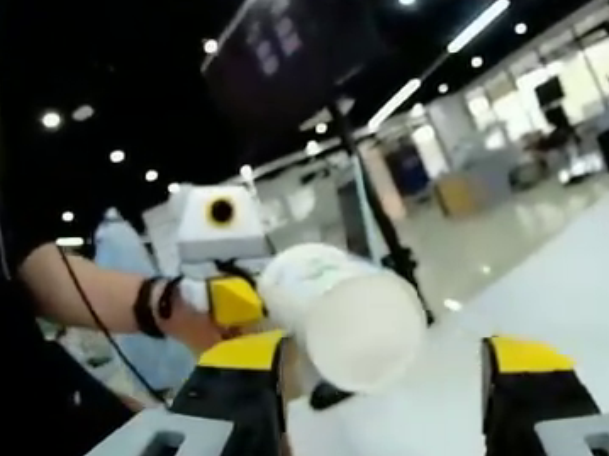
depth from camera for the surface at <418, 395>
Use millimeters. 503 millimeters
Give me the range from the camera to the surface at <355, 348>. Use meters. 0.143 meters
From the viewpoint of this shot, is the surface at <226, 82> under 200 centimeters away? yes
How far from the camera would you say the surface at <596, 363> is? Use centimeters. 32.3 centimeters
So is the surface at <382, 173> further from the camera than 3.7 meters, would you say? yes
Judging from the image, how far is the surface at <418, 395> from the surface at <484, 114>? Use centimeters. 513.2 centimeters
